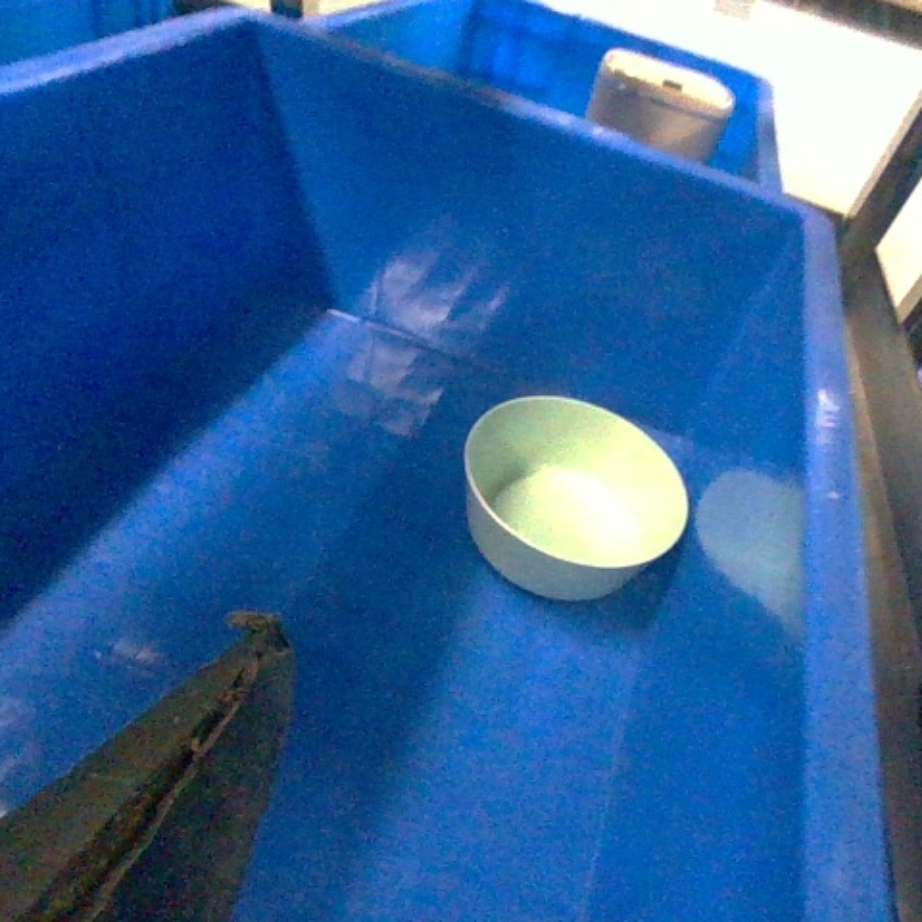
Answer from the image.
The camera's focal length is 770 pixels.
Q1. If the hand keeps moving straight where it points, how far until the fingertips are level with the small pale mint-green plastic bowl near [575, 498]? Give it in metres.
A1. Approx. 0.307 metres

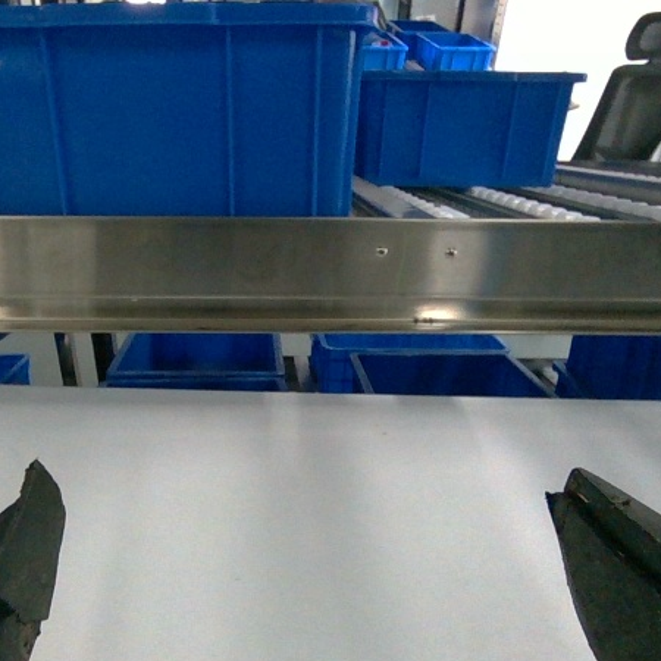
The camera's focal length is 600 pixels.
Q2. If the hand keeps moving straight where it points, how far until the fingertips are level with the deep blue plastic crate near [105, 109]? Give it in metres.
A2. Approx. 0.412 metres

